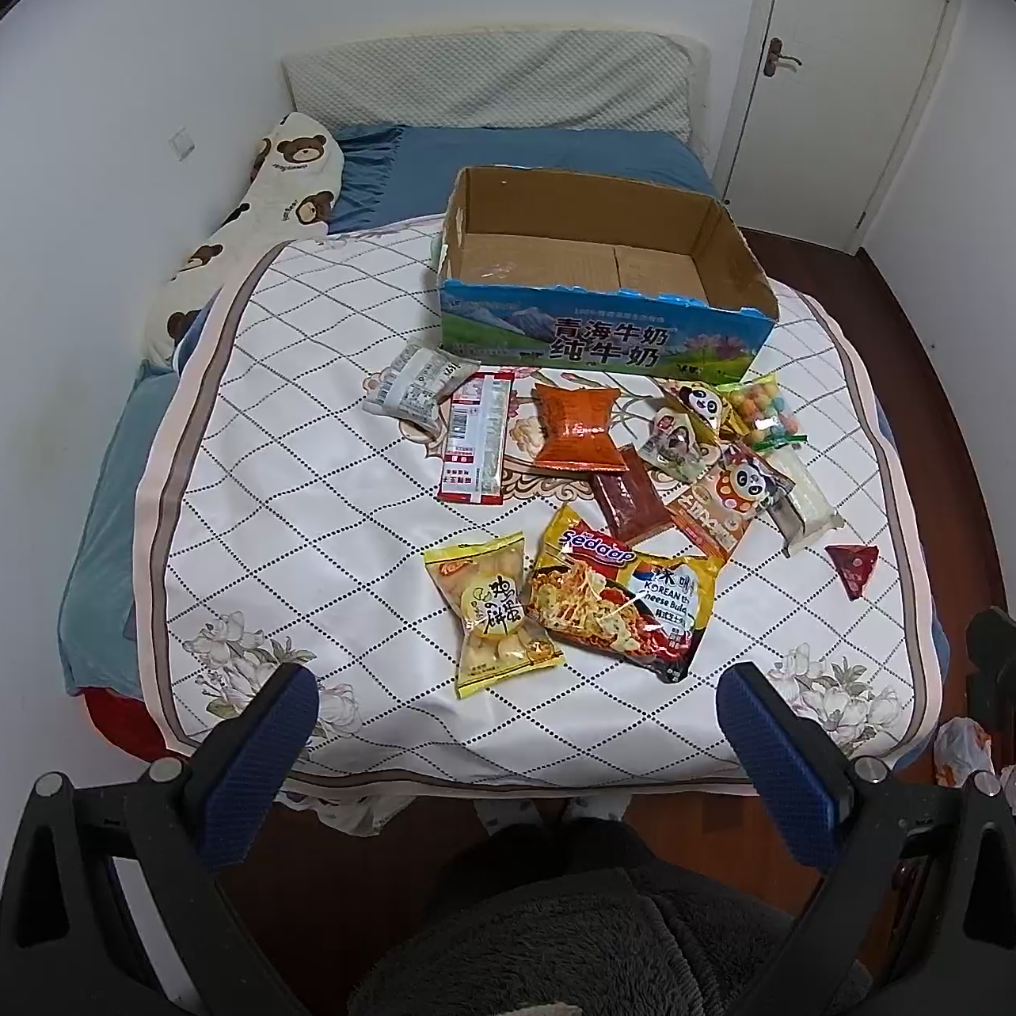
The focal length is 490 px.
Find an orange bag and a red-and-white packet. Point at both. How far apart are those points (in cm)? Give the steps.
Orange bag: pixel (575, 416), depth ≈ 43.8 cm
Red-and-white packet: pixel (478, 406), depth ≈ 47.1 cm
Offset in the image plane ≈ 9.3 cm
Depth offset = 47.1 - 43.8 = 3.3 cm
Total distance = √(offset in the image plane² + depth offset²) = √(9.3² + 3.3²) = 9.9 cm
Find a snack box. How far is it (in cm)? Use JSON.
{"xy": [571, 270], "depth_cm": 55.4}
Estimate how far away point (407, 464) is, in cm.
45.3
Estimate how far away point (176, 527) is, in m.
0.41
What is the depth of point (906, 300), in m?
1.65
